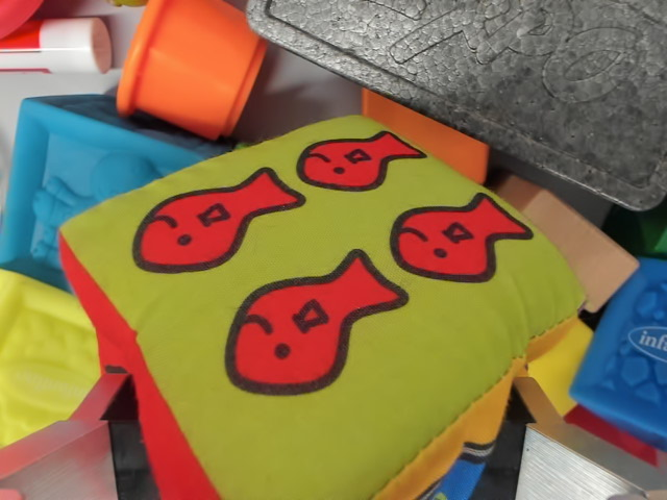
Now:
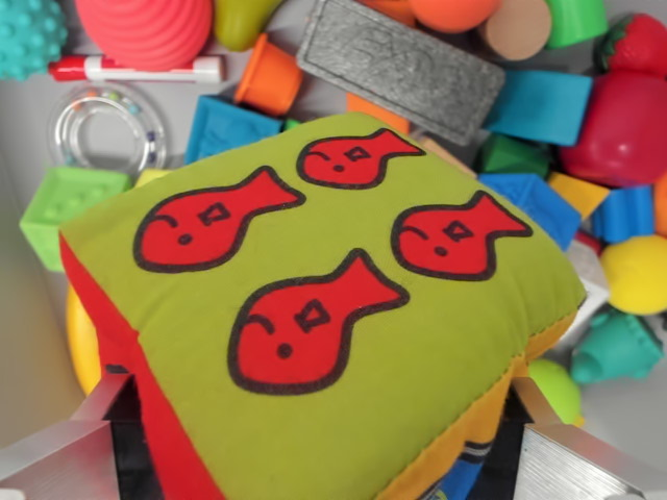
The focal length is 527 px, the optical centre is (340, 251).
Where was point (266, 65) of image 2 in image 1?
[174, 28]
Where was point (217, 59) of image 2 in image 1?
[90, 25]
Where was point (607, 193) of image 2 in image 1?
out of view
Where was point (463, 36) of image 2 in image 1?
out of view
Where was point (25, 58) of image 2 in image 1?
out of view
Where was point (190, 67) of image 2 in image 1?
[33, 40]
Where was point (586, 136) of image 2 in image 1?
out of view
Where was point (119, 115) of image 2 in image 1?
out of view
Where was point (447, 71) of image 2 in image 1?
[610, 36]
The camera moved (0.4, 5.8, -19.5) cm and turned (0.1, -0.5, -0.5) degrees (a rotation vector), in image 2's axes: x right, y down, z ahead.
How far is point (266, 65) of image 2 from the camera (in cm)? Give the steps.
Match in image 1: (174, 28)
Lens distortion: small
With the camera's turn undone = (174, 28) rotated by (-0.1, 0.5, 0.5) degrees = (181, 28)
Parallax in x = 181 − 266 = -85 px
Pixels from centre = 181 − 340 = -159 px
Depth = (focal length × move right − pixels from centre × move ahead) ÷ parallax = (527 × 0.4 − (-159) × (-19.5)) ÷ (-85) = (210.8 − 3100.5) ÷ (-85) = -2889.7 ÷ (-85) = 34.0 cm
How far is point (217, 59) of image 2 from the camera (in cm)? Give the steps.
Match in image 1: (90, 25)
Lens distortion: small
With the camera's turn undone = (90, 25) rotated by (-0.1, 0.5, 0.5) degrees = (98, 25)
Parallax in x = 98 − 217 = -119 px
Pixels from centre = 98 − 340 = -242 px
Depth = (focal length × move right − pixels from centre × move ahead) ÷ parallax = (527 × 0.4 − (-242) × (-19.5)) ÷ (-119) = (210.8 − 4719) ÷ (-119) = -4508.2 ÷ (-119) = 37.9 cm
